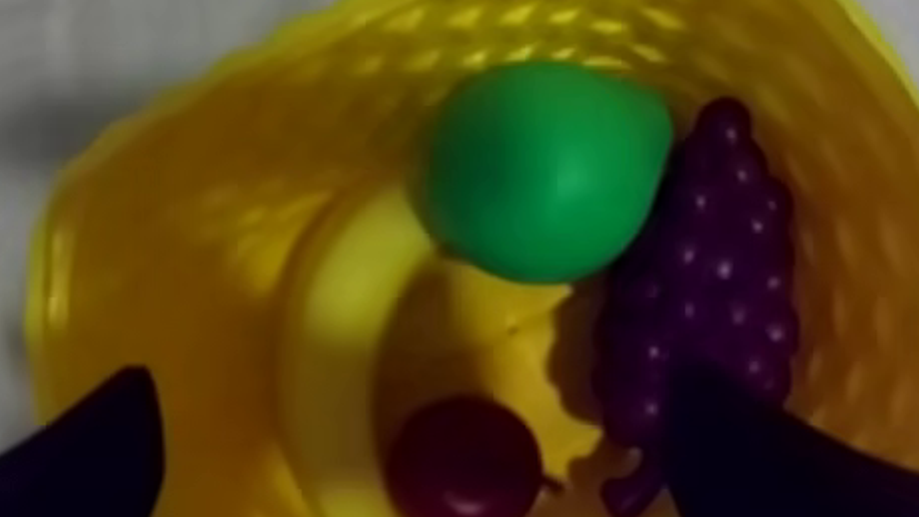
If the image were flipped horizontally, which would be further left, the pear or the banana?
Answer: the pear
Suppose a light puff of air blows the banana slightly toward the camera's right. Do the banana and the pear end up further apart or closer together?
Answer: closer together
